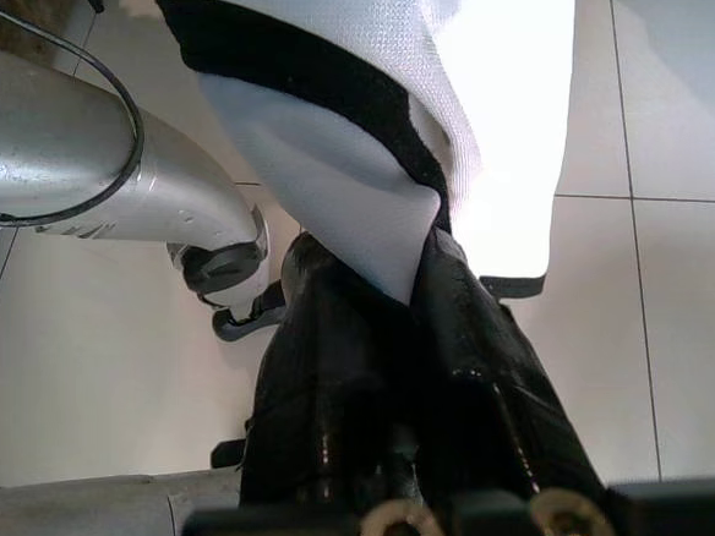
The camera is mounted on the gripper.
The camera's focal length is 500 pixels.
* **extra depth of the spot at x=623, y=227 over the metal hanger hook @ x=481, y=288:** not visible
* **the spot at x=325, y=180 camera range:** 2.7 in
